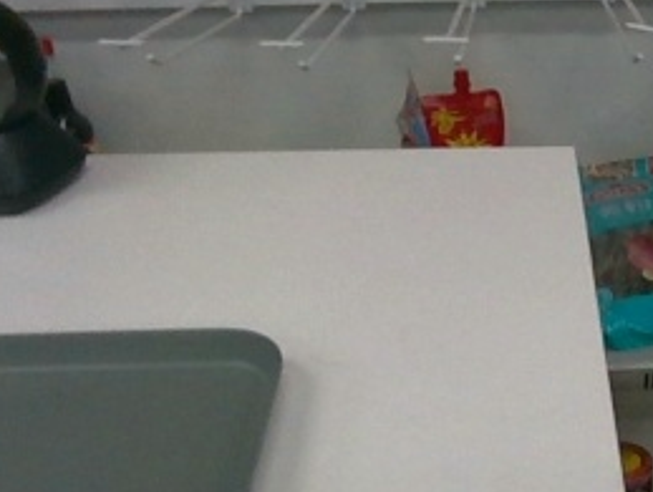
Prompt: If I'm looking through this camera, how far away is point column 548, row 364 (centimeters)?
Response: Roughly 50.1 centimeters

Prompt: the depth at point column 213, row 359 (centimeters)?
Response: Roughly 52.2 centimeters

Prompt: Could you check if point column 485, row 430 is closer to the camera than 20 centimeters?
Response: No

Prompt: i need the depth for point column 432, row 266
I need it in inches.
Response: Roughly 23.7 inches

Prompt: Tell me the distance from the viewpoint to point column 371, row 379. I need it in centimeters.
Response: Roughly 50.5 centimeters

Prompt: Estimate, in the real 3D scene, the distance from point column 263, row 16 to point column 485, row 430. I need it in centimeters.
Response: Roughly 82.2 centimeters

